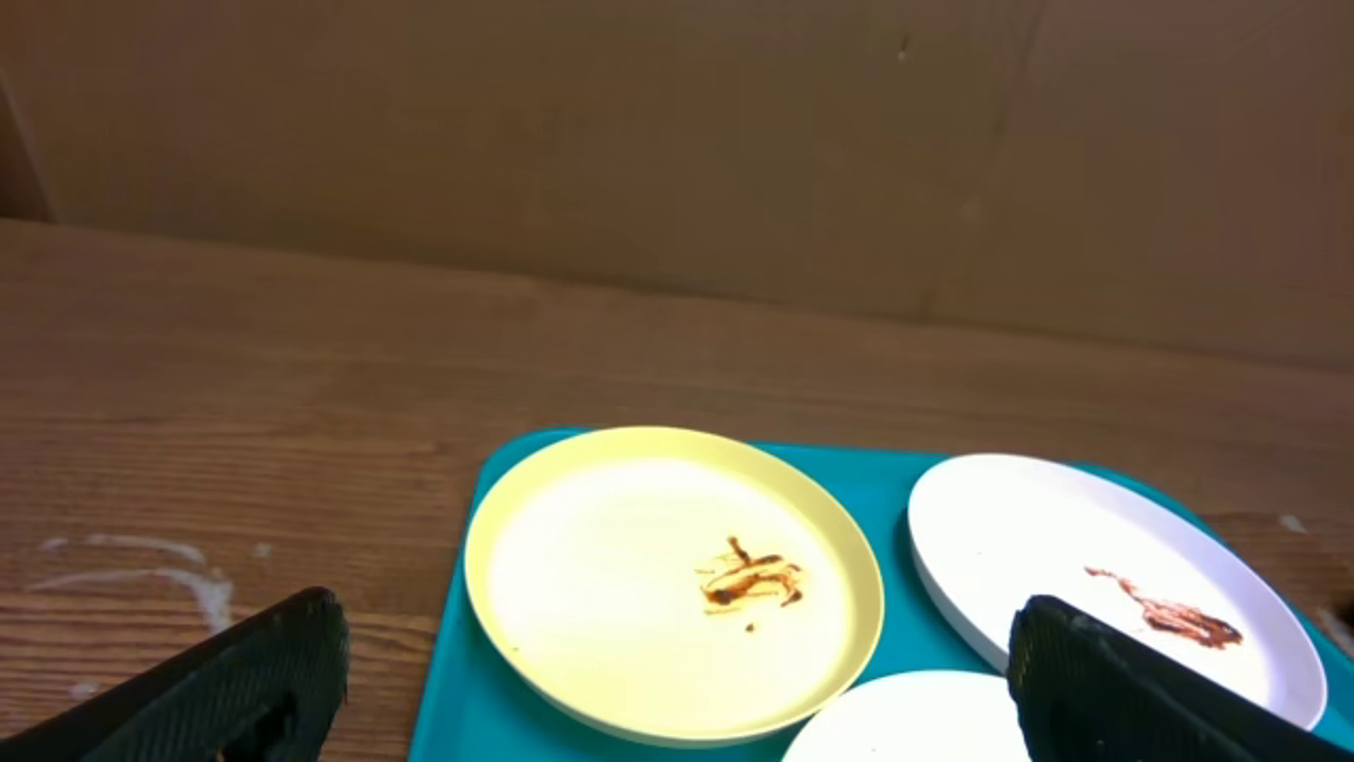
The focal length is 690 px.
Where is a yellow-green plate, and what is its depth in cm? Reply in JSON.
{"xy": [671, 576], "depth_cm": 31.8}
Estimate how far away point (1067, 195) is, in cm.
59.2
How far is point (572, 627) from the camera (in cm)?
28.4
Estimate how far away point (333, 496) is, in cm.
34.0
